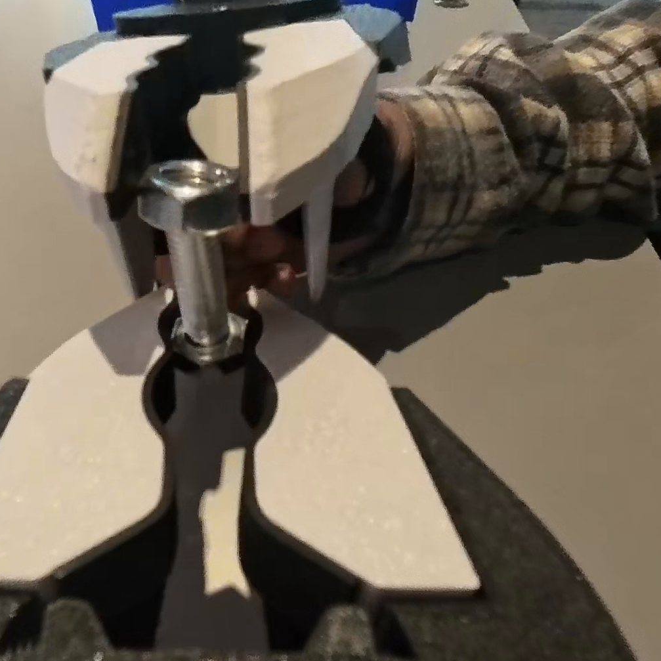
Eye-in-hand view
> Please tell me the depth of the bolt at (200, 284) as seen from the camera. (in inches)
3.8 in
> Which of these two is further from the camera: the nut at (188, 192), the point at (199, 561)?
the point at (199, 561)
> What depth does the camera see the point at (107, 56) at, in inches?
4.7 in
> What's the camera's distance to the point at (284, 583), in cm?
7.1 cm
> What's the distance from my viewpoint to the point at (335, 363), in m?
0.103 m
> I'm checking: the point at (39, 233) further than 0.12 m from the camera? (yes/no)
yes
